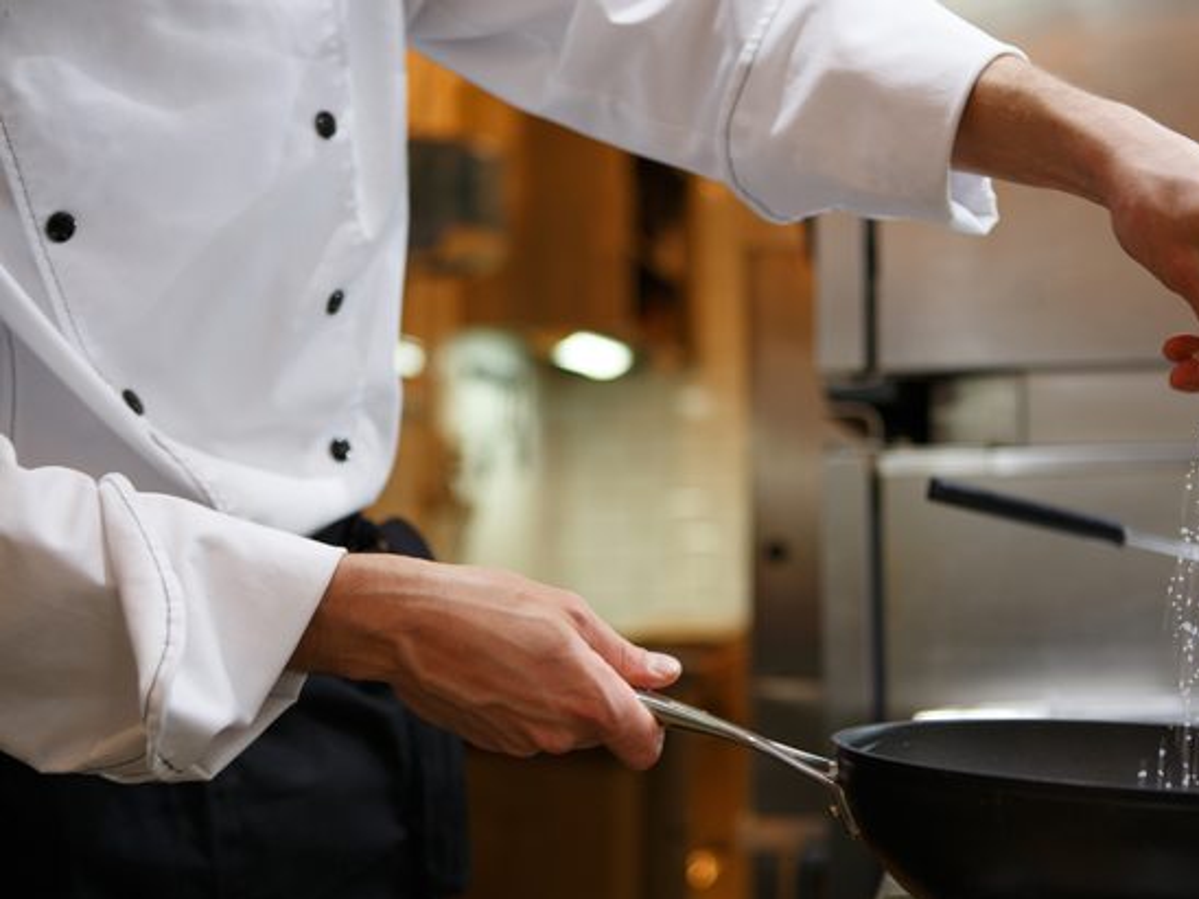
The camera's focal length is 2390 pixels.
What's the camera depth reading for the black wok (millimeters)? -> 995
How far is the black wok @ 1154,845 from the metal pan handle @ 753,742 (millimeters)? -> 192
What's the depth of the rolled sleeve cuff @ 215,633 in this frame (millimeters)? -> 1100
How far away from the viewer does the metal pan handle @ 753,742 sit (millimeters)? -> 1083
